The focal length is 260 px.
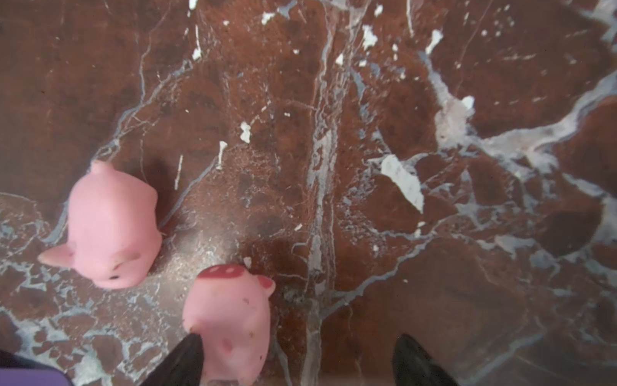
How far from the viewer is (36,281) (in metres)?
0.12

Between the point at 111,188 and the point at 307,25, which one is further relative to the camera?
the point at 307,25

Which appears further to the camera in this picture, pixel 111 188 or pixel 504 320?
pixel 504 320

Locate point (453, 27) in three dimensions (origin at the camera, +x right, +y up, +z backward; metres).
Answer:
(0.063, 0.068, -0.118)

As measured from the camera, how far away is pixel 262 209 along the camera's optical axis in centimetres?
11.8

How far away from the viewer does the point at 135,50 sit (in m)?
0.12

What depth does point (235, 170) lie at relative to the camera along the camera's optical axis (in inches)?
4.65

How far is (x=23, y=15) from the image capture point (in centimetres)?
11.8

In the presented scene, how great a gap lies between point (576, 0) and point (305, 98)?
0.12 metres

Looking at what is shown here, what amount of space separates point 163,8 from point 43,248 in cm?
12.2

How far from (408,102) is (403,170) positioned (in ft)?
0.09

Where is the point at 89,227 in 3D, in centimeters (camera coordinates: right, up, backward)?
(-8.4, -1.2, -9.4)

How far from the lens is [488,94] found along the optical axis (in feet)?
0.39

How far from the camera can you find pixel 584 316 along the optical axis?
118 mm

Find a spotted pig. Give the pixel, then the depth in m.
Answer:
(229, 321), 0.088 m

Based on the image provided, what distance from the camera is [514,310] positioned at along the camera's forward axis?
118mm

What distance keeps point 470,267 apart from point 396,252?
33 millimetres
